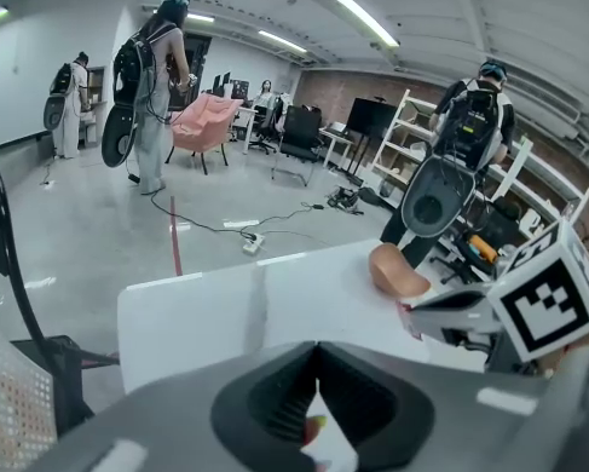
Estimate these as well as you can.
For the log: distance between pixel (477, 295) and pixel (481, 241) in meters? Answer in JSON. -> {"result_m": 2.26}
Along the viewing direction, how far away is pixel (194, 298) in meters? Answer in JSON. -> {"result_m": 0.37}
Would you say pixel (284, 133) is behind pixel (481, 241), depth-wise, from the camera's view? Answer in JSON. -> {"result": true}
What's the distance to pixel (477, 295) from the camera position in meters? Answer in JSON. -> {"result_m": 0.13}
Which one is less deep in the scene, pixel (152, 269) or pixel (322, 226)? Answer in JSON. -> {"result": "pixel (152, 269)"}
